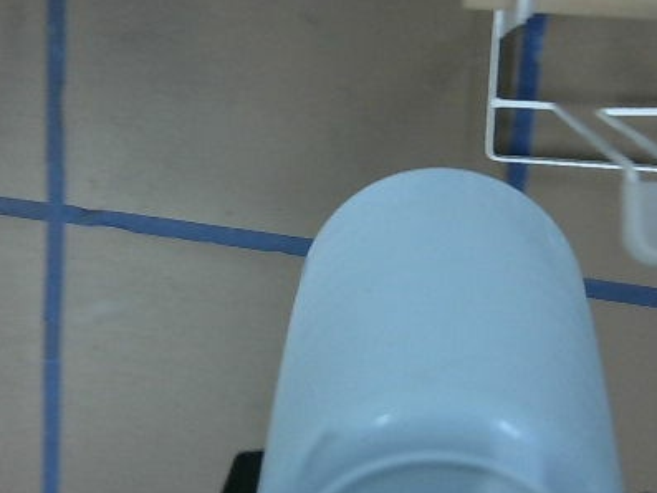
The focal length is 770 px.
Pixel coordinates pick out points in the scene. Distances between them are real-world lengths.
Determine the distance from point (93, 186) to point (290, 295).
12.0 cm
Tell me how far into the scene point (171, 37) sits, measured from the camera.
39.1 cm
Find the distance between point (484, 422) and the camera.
10.6 cm
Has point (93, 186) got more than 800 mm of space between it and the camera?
No
